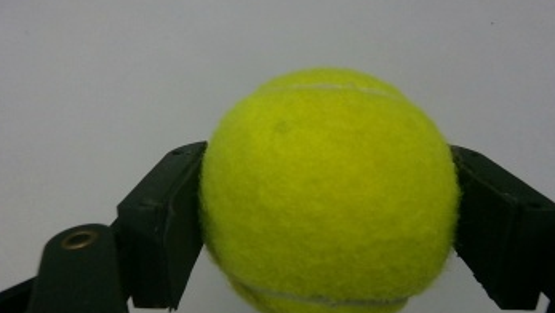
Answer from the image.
Input: What's the range from the camera to the surface at (551, 118), in inches? Answer in a sentence.
Output: I'd estimate 8.3 inches.
Input: does the camera sit more than 1 inch from the ball located at (330, 197)
Return a boolean.
Output: True
Input: Give the depth of the surface at (360, 293) relative to the camera. [inches] Tell me briefly.
Output: 2.8 inches.
